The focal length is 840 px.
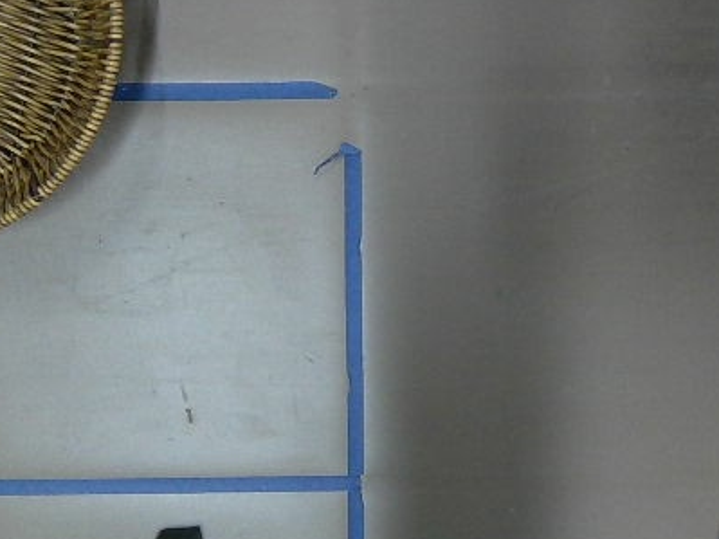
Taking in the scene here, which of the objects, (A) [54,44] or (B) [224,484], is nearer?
(A) [54,44]

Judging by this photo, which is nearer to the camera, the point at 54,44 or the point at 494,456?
the point at 54,44

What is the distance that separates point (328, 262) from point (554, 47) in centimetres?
18.1

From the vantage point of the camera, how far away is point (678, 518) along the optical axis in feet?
1.695

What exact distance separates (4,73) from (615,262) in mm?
372

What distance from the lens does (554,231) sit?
1.630ft

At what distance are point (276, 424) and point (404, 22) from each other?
252 millimetres

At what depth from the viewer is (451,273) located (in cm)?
50.1

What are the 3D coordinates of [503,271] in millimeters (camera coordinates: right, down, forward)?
(87, 1, 500)

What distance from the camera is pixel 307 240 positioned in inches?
19.65

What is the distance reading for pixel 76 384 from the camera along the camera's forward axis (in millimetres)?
511

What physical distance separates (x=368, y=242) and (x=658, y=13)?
0.699 ft

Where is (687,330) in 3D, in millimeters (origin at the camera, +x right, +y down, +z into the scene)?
(199, 37, 502)

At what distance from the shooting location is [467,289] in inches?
19.75

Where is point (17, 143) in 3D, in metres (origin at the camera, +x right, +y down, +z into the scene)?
(-0.197, -0.073, 0.487)

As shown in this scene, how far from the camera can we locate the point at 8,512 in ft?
1.712

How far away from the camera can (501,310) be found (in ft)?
1.650

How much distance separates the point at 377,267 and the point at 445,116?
9.8 cm

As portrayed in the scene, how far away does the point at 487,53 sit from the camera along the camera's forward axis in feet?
1.591

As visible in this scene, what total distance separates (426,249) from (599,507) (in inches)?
7.67
